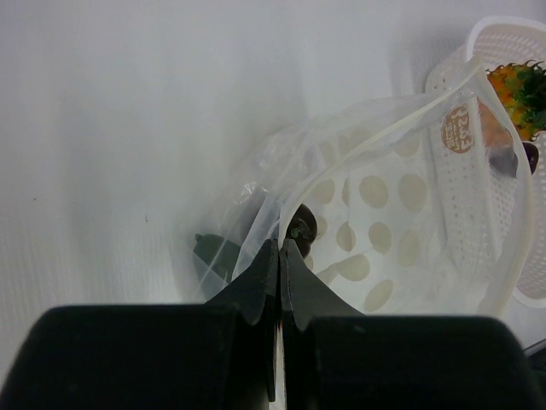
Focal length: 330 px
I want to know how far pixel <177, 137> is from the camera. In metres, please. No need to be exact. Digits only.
0.31
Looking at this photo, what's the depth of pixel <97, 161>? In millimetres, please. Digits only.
285
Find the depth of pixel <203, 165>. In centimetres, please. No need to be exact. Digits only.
32
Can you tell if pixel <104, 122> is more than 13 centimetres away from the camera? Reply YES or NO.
YES
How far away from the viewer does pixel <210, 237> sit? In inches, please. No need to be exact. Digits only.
13
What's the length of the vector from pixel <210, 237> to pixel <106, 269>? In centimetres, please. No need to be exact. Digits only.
9
